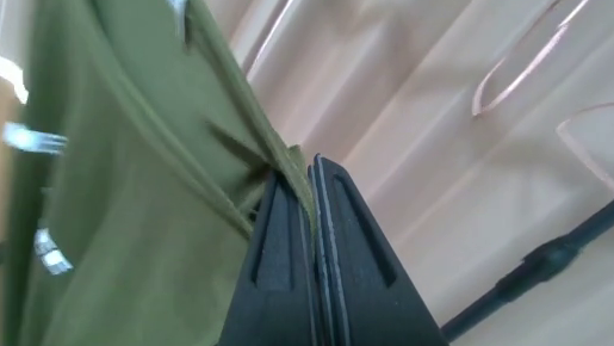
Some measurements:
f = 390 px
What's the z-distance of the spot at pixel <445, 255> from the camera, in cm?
Around 76.3 centimeters.
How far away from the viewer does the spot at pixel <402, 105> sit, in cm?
Around 73.5 centimeters.
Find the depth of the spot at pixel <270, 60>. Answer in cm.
Around 82.5 centimeters.
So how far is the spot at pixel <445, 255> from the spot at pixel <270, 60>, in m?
Around 0.529 meters.
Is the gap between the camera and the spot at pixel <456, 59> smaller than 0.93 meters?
Yes.
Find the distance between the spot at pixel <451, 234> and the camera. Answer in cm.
Around 74.9 centimeters.
